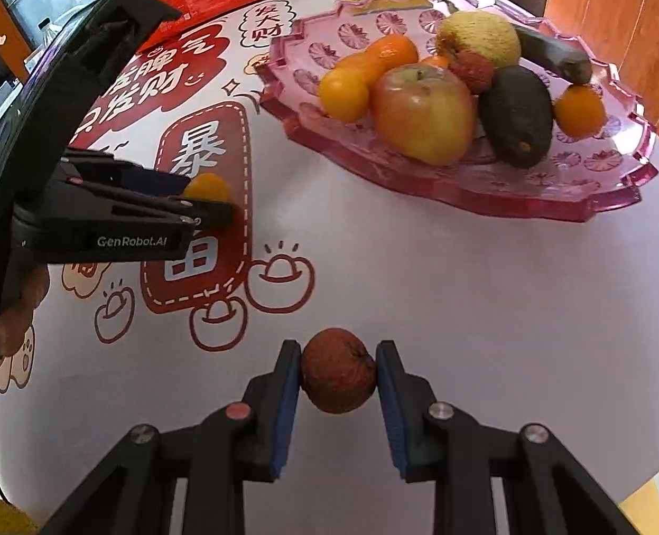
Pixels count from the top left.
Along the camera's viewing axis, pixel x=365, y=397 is 10.9 cm out.
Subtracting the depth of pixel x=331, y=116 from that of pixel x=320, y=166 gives 4.2 cm.
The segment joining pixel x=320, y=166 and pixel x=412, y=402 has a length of 17.8 cm.
